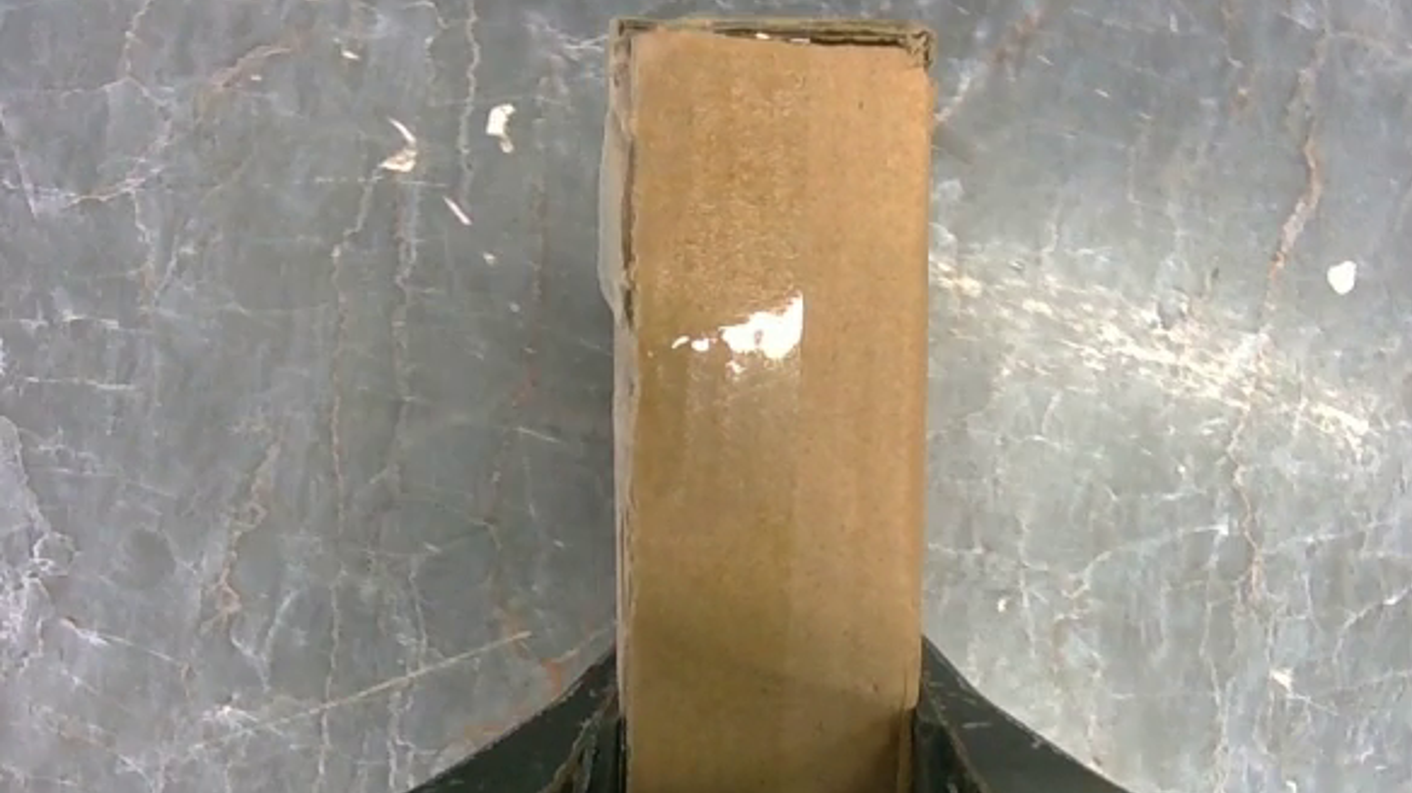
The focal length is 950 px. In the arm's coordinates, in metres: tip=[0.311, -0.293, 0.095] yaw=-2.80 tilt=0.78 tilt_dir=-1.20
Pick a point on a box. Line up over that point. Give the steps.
Box: at (770, 402)
Going straight down, the gripper lands at: (773, 648)
Error right in the picture ≈ 0.001 m
Error up in the picture ≈ 0.036 m
Picture right, in the arm's axes = (cos(yaw), sin(yaw)) = (cos(-2.80), sin(-2.80)) = (-0.942, -0.335)
Picture up, in the arm's axes = (-sin(yaw), cos(yaw)) = (0.335, -0.942)
Move = error right × picture right + error up × picture up = 0.001 × (-0.942, -0.335) + 0.036 × (0.335, -0.942) = (0.011, -0.034) m
Goal = tip + move = (0.311, -0.293) + (0.011, -0.034) = (0.322, -0.327) m
Length of the move = √(0.011² + (-0.034)²) = 0.036 m
Lined up already (within 0.02 m)? 0.036 ≥ 0.02, so no
